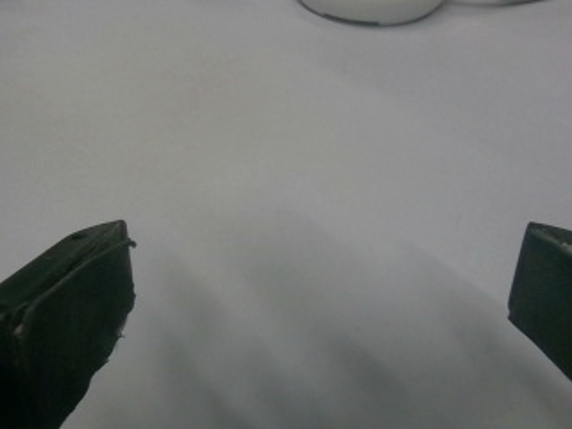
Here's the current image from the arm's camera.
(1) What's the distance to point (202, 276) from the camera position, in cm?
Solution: 14.5 cm
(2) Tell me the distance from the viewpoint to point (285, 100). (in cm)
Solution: 21.5 cm
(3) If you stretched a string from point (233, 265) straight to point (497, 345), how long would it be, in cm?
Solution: 9.6 cm
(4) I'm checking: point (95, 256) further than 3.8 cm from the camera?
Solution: yes
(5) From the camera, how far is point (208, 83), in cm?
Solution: 22.4 cm
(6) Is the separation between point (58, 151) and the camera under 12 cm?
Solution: no
